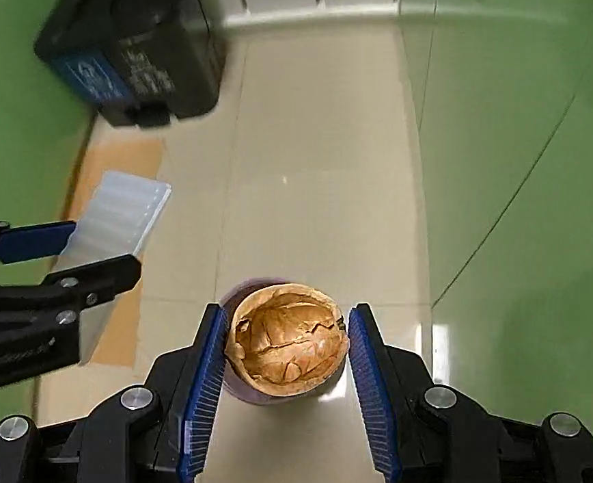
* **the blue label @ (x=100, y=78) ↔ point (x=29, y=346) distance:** 99.6 centimeters
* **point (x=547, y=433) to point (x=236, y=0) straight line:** 120.0 centimeters
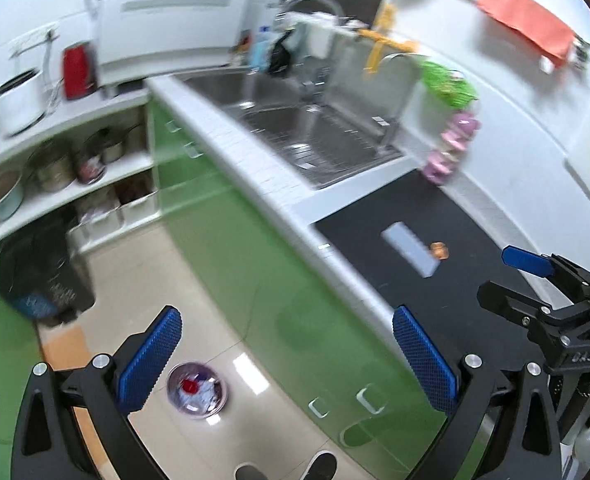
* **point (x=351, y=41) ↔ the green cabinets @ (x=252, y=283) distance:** 83.5 centimeters
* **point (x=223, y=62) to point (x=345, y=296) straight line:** 102.0 centimeters
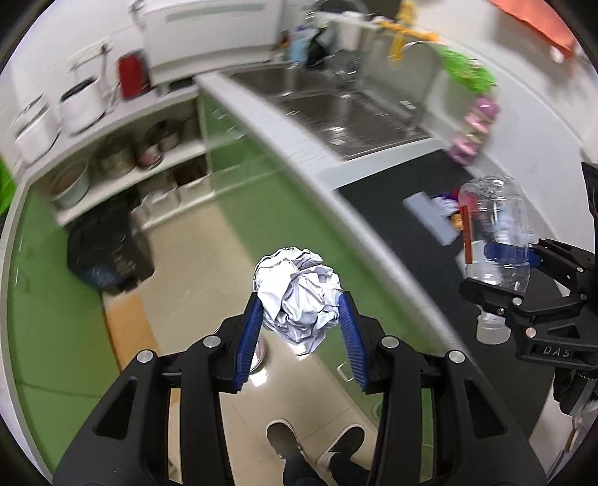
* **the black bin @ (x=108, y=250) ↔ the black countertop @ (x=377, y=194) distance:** 104.5 centimeters
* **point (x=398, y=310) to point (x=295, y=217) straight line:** 29.5 centimeters
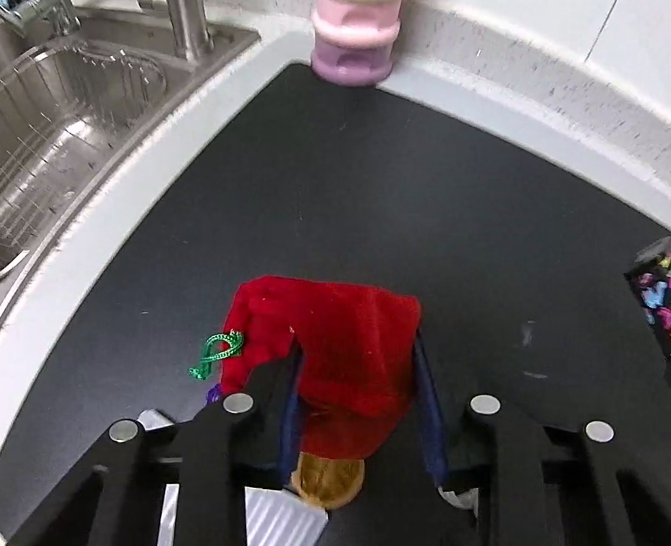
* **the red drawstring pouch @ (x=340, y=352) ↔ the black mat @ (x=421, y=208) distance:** 16.9 centimeters
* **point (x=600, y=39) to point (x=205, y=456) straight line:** 38.4 centimeters
